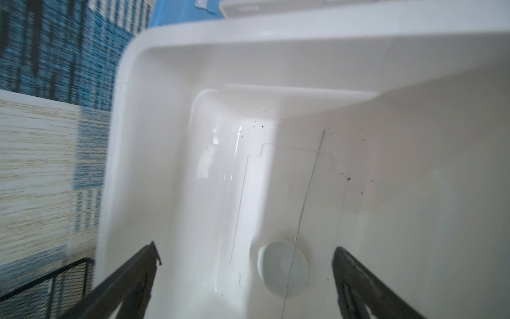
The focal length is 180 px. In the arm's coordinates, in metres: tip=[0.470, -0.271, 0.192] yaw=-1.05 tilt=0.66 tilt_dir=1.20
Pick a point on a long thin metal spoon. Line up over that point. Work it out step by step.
Long thin metal spoon: pixel (305, 198)
Where the gripper would land: (296, 197)
Gap right in the picture ≈ 0.012 m
Gap up in the picture ≈ -0.001 m
Picture right, in the arm's axes = (cos(yaw), sin(yaw)) = (cos(-1.05), sin(-1.05)) = (0.498, -0.867)
Picture up, in the arm's axes = (-sin(yaw), cos(yaw)) = (0.867, 0.498)
Move = gap right · picture right + gap up · picture up = 0.012 · (0.498, -0.867) + (-0.001) · (0.867, 0.498) = (0.005, -0.011) m
New position = tip + move = (0.470, -0.271) + (0.005, -0.011) = (0.475, -0.282) m
Distance to move = √(0.005² + (-0.011)²) = 0.012 m
Lined up before the move (within 0.02 m)? 0.012 < 0.02, so yes
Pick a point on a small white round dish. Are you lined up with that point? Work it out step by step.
Small white round dish: pixel (283, 268)
Where the gripper would land: (296, 197)
Gap right in the picture ≈ -0.017 m
Gap up in the picture ≈ -0.087 m
Picture right, in the arm's axes = (cos(yaw), sin(yaw)) = (cos(-1.05), sin(-1.05)) = (0.498, -0.867)
Picture up, in the arm's axes = (-sin(yaw), cos(yaw)) = (0.867, 0.498)
Move = gap right · picture right + gap up · picture up = -0.017 · (0.498, -0.867) + (-0.087) · (0.867, 0.498) = (-0.084, -0.029) m
New position = tip + move = (0.470, -0.271) + (-0.084, -0.029) = (0.386, -0.300) m
Distance to move = √((-0.084)² + (-0.029)²) = 0.089 m
Lined up (within 0.02 m)? 0.089 ≥ 0.02, so no
